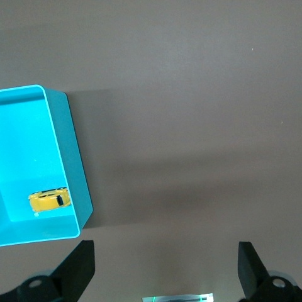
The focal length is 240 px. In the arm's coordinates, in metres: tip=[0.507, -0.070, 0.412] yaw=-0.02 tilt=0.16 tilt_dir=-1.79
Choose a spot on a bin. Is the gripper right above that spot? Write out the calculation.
Bin: at (74, 169)
Spot straight below the gripper: (184, 136)
Gap right in the picture ≈ -0.244 m
Gap up in the picture ≈ -0.060 m
Picture right, in the arm's axes = (cos(yaw), sin(yaw)) = (cos(-0.02), sin(-0.02)) = (1.000, -0.020)
Picture up, in the arm's axes = (-sin(yaw), cos(yaw)) = (0.020, 1.000)
Move = gap right · picture right + gap up · picture up = -0.244 · (1.000, -0.020) + (-0.060) · (0.020, 1.000) = (-0.245, -0.055) m
Goal = tip + move = (0.507, -0.070) + (-0.245, -0.055) = (0.262, -0.125) m
Length of the move = √((-0.245)² + (-0.055)²) = 0.251 m
Lined up (within 0.02 m)? 0.251 ≥ 0.02, so no
